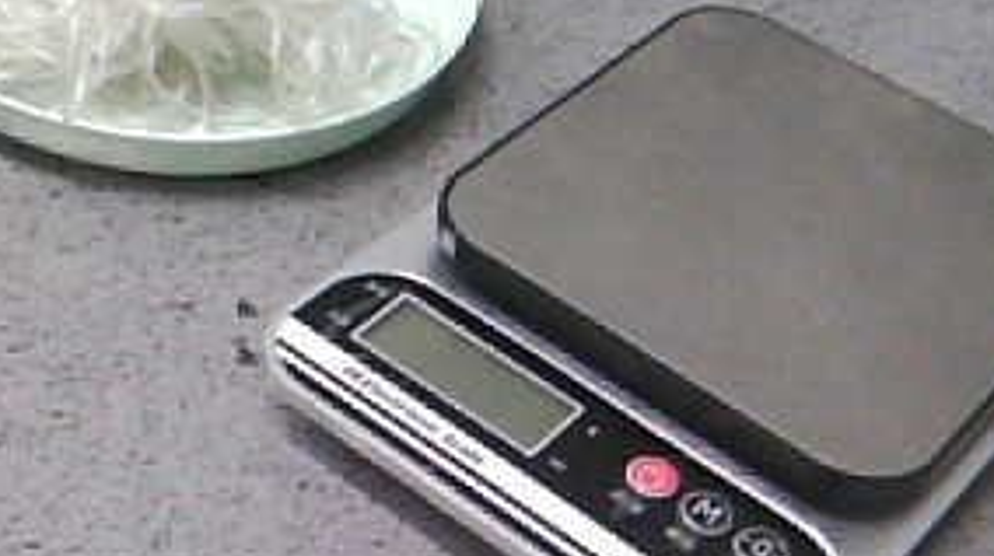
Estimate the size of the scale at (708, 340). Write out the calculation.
Actual size ≈ 14.1 cm
Edges: (511, 136), (944, 512)
Size in pixels = √((944 − 511)² + (512 − 136)²) = 573 px
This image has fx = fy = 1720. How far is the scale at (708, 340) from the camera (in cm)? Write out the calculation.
Depth = focal length × actual size ÷ size in pixels = 1720 × 14.1 ÷ 573 = 42.3 cm
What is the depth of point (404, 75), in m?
0.483
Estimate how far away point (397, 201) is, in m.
0.476
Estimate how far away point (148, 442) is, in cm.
40.8
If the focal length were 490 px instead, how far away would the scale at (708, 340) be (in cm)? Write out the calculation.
Depth = focal length × actual size ÷ size in pixels = 490 × 14.1 ÷ 573 = 12.1 cm
